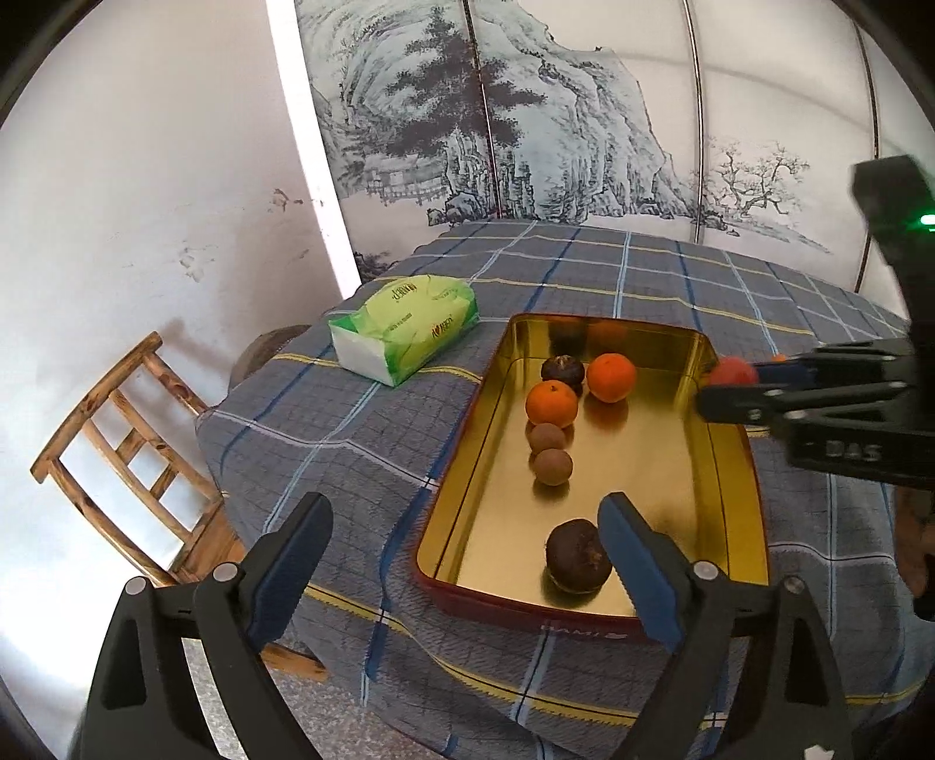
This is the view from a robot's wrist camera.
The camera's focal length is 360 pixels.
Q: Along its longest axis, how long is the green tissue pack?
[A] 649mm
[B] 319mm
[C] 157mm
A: [C]
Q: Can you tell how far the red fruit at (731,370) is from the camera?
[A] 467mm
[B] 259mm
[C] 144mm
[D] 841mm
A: [C]
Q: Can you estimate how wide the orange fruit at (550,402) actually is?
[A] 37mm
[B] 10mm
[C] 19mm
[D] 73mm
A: [A]
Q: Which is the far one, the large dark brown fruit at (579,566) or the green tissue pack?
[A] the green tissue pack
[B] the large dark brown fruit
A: [A]
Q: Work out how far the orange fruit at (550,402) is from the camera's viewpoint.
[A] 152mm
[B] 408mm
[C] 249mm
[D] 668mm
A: [C]
